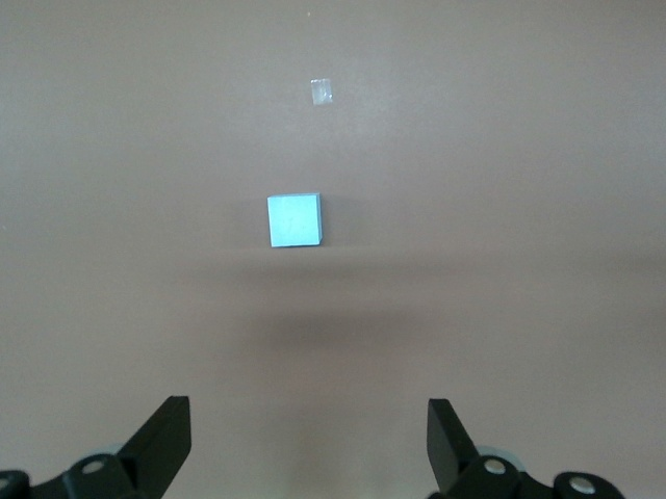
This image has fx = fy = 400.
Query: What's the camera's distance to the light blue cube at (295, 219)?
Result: 19.5 inches
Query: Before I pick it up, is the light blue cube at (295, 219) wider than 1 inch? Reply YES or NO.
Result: YES
